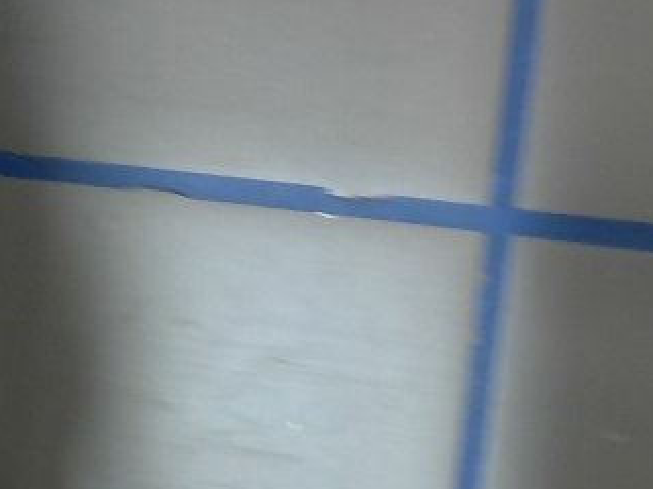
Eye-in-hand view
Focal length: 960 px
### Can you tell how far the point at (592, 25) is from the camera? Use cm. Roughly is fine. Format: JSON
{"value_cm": 33}

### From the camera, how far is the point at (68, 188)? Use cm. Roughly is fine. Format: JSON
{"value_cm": 38}

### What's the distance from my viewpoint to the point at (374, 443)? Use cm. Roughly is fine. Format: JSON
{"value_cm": 37}

